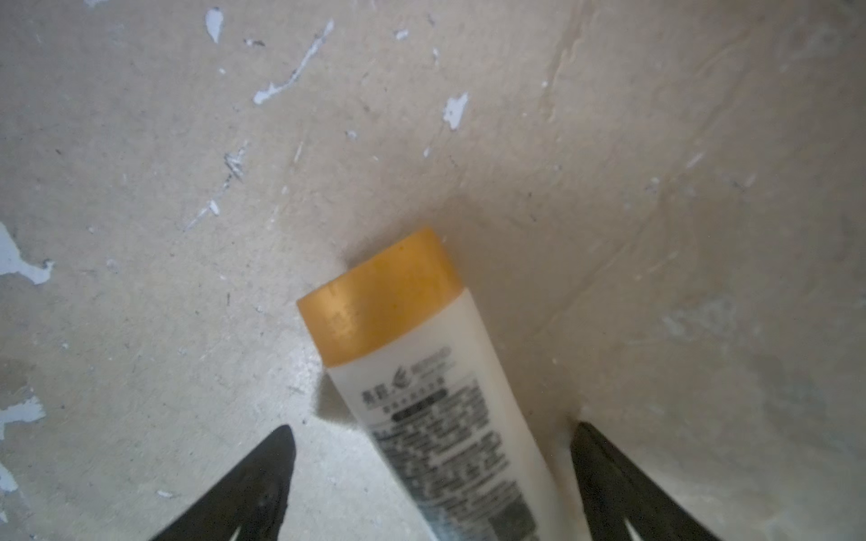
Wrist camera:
The sideways correction needed to align the end effector with the lid is 0.015 meters to the left.
Judging by the wrist camera, the tool tip reaches alignment with the lid by moving up.
The image puts the lid at a depth of 0.072 meters.
For the TCP to aim directly at the bottle, the required in-plane correction is 0.009 meters to the left and 0.045 meters up.
